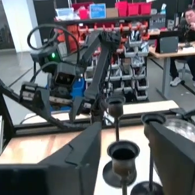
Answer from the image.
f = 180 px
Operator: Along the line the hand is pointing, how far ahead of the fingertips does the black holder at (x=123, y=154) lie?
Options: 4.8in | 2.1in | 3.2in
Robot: 2.1in
